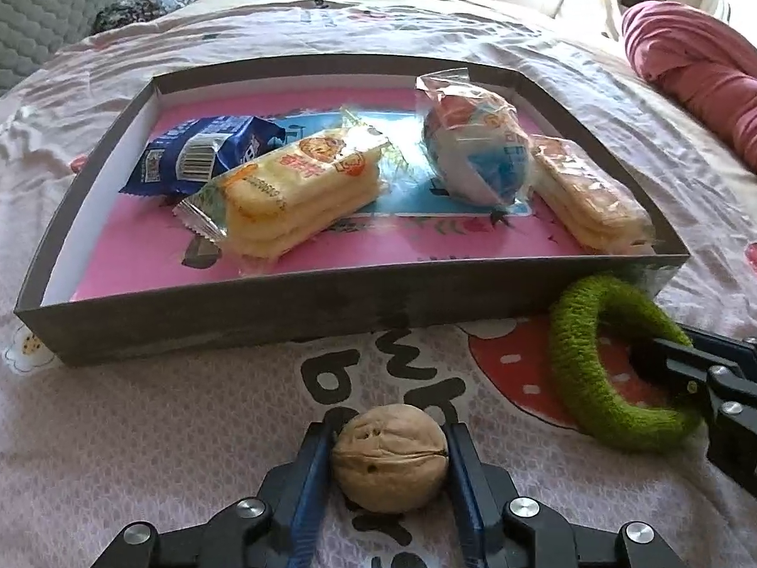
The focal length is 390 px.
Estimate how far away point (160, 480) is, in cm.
10.2
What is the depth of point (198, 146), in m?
0.156
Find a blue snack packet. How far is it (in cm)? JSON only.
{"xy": [196, 151], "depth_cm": 15.6}
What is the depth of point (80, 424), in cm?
10.6
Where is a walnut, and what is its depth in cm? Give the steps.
Position in the image: (388, 457)
Endpoints: (332, 458), (447, 458)
Size in the image = 447 - 332 = 115 px
Actual size ≈ 3.2 cm
Distance = focal length · actual size / size in the image = 390 · 3.2 / 115 = 10.9 cm
